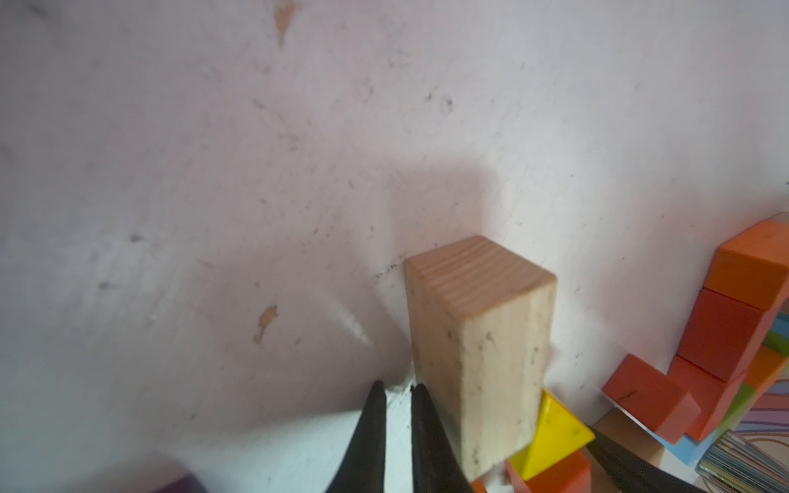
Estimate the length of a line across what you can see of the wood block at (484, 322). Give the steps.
Actual size: about 6.6 cm
Edge pixels: (476, 236), (499, 462)
Size in pixels = sqrt((499 - 476)^2 + (462 - 236)^2) = 227 px
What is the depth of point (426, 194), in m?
0.076
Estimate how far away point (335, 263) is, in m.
0.073
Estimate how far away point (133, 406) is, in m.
0.065
